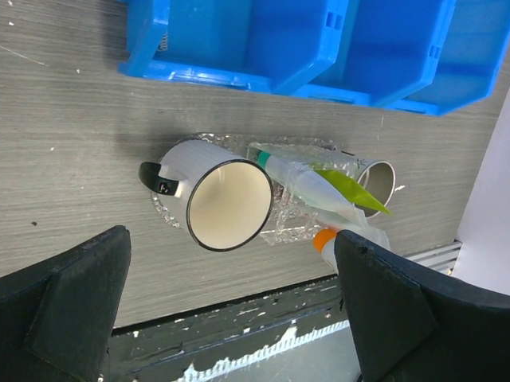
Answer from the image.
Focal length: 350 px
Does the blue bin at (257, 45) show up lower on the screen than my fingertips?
No.
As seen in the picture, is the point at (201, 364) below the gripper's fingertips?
Yes.
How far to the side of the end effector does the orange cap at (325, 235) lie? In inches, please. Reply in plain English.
The lateral offset of the orange cap at (325, 235) from the gripper fingertips is 3.8 in right.
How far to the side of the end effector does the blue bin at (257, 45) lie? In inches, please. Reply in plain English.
The lateral offset of the blue bin at (257, 45) from the gripper fingertips is 0.9 in right.
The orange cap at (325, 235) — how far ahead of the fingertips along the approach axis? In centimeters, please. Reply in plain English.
Along where the gripper points, the separation between its tips and the orange cap at (325, 235) is 12.1 cm.
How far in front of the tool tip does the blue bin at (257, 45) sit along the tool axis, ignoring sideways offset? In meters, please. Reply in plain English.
Projected onto the approach axis, the distance from the fingertips to the blue bin at (257, 45) comes to 0.262 m.
